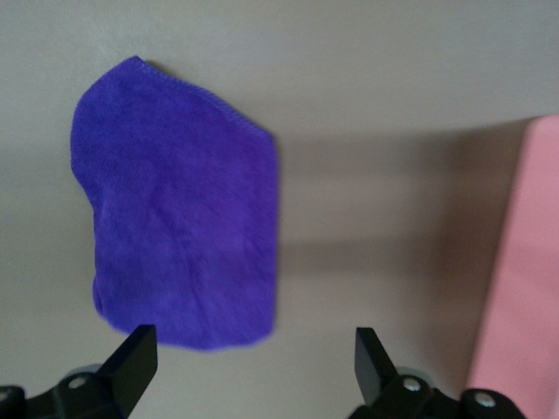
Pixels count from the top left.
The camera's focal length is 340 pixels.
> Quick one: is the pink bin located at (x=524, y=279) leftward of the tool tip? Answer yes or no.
no
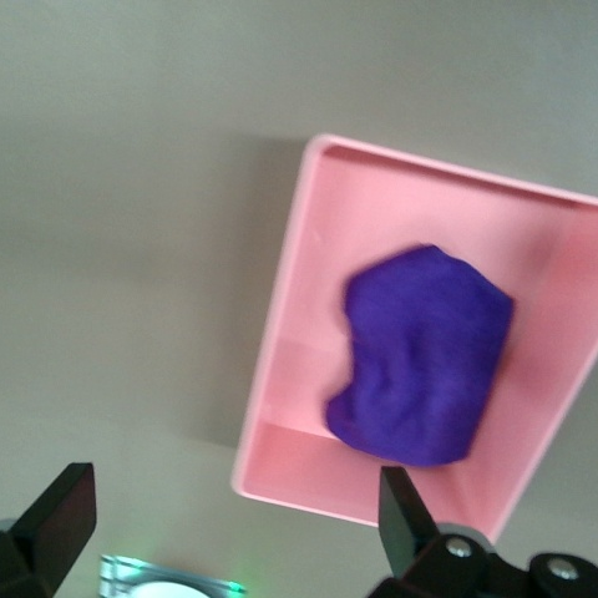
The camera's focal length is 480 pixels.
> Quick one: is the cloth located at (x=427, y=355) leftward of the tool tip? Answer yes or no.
no
